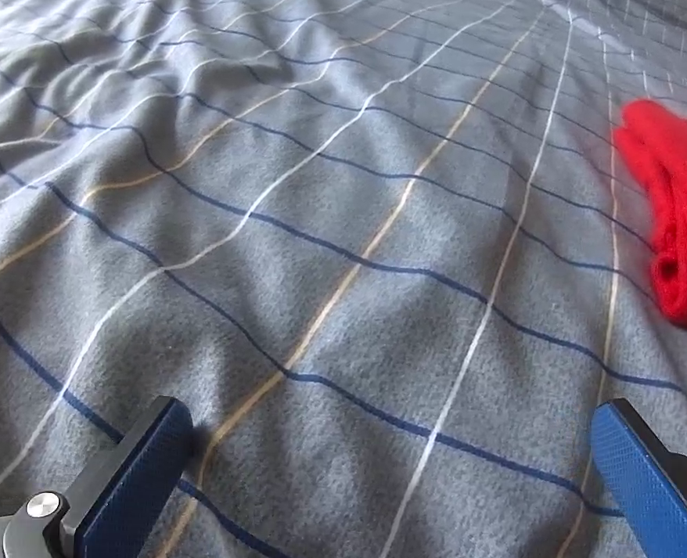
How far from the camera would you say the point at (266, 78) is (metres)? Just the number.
0.260
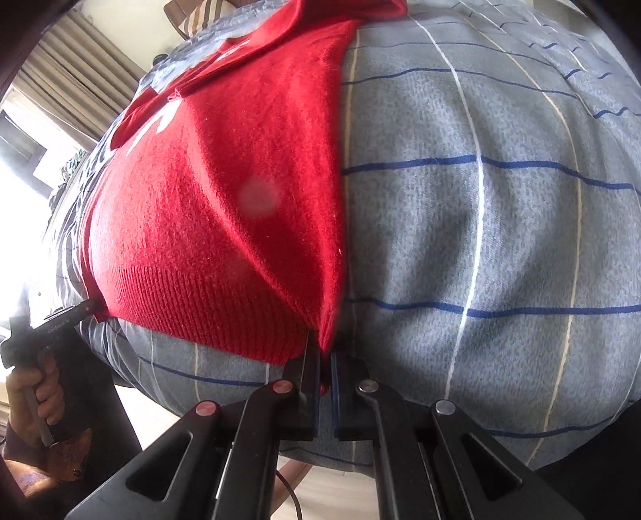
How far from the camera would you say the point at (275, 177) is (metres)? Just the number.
0.096
